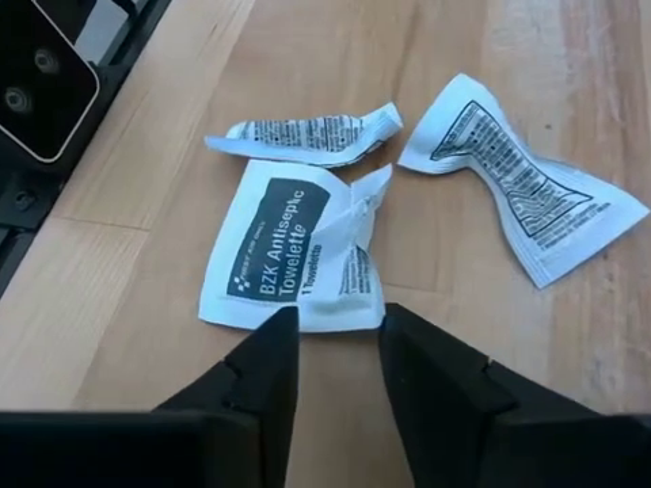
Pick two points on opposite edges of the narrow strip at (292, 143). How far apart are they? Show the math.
True size ≈ 5.5 cm
Opposite edges: (224, 152), (398, 130)
Size in the image = √((398 − 224)² + (152 − 130)²) = 175 px
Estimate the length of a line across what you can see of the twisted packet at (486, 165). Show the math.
True size ≈ 5.8 cm
Opposite edges: (422, 116), (598, 251)
Size in the image = √((598 − 422)² + (251 − 116)²) = 222 px
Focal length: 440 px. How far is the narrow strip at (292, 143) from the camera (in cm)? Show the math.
Depth = focal length × true size / size in the image = 440 × 5.5 / 175 = 13.8 cm
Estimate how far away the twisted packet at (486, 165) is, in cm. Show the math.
Depth = focal length × true size / size in the image = 440 × 5.8 / 222 = 11.5 cm
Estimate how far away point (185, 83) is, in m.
0.174
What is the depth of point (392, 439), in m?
0.100
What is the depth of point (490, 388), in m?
0.064
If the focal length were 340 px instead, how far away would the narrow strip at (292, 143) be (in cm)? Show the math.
Depth = focal length × true size / size in the image = 340 × 5.5 / 175 = 10.7 cm
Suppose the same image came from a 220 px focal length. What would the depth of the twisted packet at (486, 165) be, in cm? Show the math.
Depth = focal length × true size / size in the image = 220 × 5.8 / 222 = 5.7 cm
